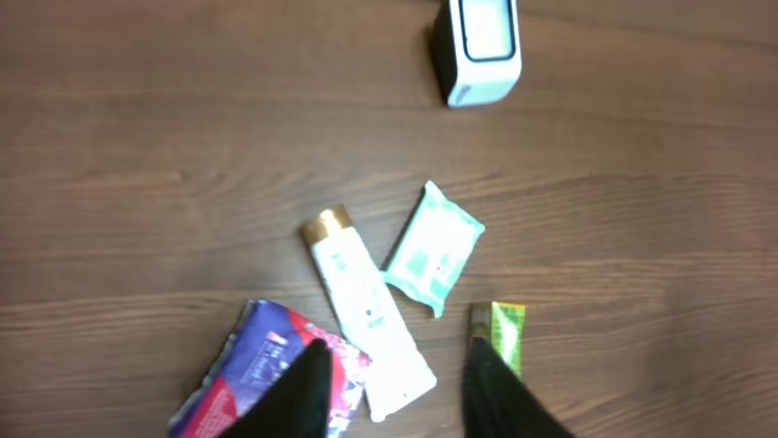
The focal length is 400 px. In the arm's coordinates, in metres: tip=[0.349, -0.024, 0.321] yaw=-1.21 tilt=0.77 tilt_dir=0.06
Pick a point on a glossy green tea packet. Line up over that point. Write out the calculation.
Glossy green tea packet: at (444, 231)
Where the gripper would land: (299, 335)
Offset right in the picture ≈ 0.151 m
Offset up in the picture ≈ 0.113 m
Picture right, in the arm's axes = (cos(yaw), sin(yaw)) = (cos(-1.21), sin(-1.21)) = (0.353, -0.936)
Picture up, in the arm's axes = (-sin(yaw), cos(yaw)) = (0.936, 0.353)
Move = offset right × picture right + offset up × picture up = 0.151 × (0.353, -0.936) + 0.113 × (0.936, 0.353) = (0.159, -0.101) m
Goal = tip + move = (0.349, -0.024) + (0.159, -0.101) = (0.508, -0.125) m
Distance to move = √(0.159² + (-0.101)²) = 0.188 m
Lined up before moving (within 0.02 m)? 0.188 ≥ 0.02, so no
